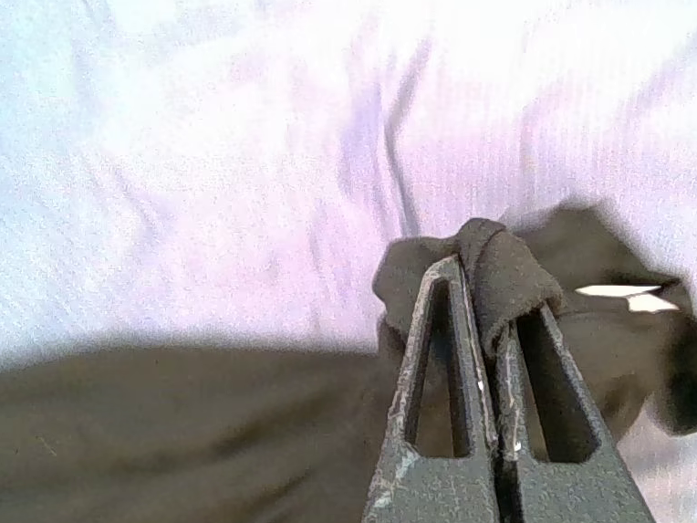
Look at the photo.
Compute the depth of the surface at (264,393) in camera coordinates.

13.7 in.

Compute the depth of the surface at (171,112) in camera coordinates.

17.6 in.

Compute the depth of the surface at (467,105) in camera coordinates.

15.7 in.

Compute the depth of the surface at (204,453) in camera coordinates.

13.2 in.

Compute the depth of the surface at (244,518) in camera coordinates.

12.5 in.

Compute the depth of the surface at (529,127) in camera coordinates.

15.1 in.

